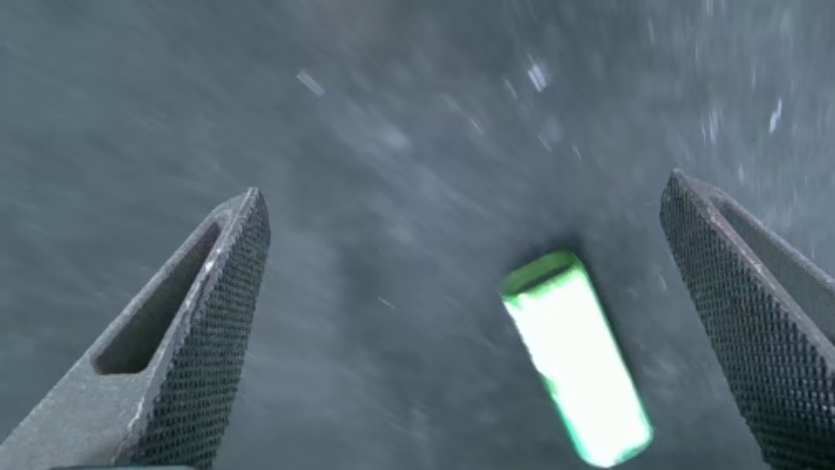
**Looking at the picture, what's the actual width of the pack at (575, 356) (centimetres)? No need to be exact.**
3

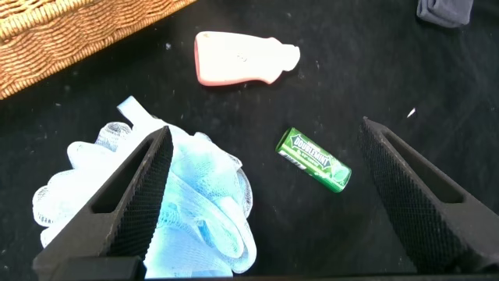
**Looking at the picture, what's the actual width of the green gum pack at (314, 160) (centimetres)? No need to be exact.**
3

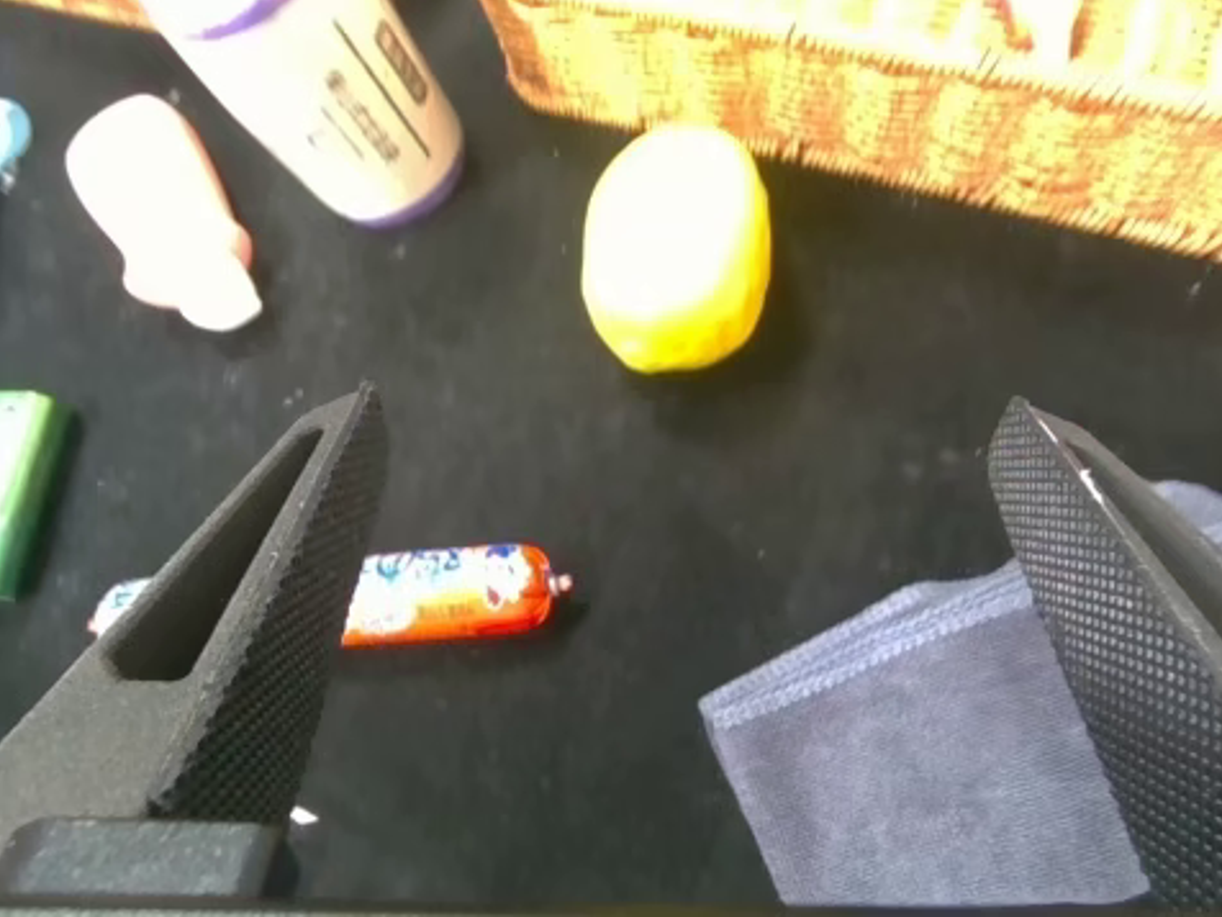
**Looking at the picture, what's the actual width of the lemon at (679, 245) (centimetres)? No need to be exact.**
6

